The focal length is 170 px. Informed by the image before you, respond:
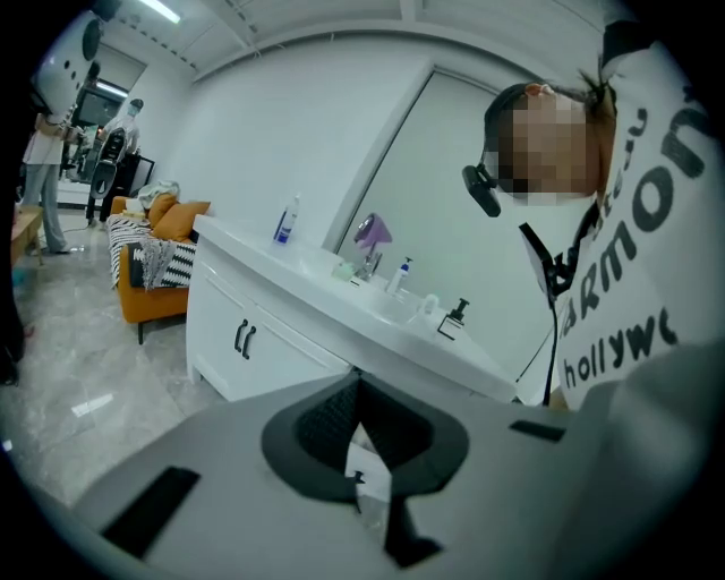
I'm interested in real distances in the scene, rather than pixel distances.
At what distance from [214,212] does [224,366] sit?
122.6 cm

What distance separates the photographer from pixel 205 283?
0.467 m

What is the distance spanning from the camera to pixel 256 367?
45.3 centimetres

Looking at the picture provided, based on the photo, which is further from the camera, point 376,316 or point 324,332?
point 324,332

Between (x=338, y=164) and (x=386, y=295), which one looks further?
(x=338, y=164)

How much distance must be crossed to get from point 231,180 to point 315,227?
0.881m

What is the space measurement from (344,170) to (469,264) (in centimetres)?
85.2

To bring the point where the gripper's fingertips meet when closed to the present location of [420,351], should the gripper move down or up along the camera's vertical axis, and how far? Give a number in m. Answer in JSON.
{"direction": "down", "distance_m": 0.066}

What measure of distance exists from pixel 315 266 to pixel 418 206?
665 mm

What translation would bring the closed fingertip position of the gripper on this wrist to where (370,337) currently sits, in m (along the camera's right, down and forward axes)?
(0.012, 0.038, 0.214)

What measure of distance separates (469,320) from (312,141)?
141.7 cm

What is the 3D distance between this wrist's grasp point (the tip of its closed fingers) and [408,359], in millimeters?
270

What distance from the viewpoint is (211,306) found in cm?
47.1

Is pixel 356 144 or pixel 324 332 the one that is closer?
pixel 324 332

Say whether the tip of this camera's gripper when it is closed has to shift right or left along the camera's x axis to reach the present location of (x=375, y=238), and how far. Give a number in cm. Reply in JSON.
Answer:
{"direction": "right", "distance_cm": 5.0}

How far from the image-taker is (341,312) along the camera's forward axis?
0.330m

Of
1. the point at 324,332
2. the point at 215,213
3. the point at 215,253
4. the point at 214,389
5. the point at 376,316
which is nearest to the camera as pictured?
the point at 376,316

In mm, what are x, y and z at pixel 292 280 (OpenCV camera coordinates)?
(-142, -20, 344)

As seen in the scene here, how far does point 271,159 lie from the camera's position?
876mm

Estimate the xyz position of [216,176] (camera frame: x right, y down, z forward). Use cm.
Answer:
(-118.8, -94.3, 100.3)

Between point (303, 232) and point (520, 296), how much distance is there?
132.8 cm

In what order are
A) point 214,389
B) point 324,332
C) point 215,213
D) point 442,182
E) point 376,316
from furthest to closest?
point 215,213 > point 442,182 > point 214,389 > point 324,332 > point 376,316

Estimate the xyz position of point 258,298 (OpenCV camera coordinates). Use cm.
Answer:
(-27.1, 2.3, 41.6)

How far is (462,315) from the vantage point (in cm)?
53.5

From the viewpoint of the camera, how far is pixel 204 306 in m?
0.481

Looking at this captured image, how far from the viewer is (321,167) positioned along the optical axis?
81.2 centimetres

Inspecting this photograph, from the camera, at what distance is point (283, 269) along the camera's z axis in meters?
0.345
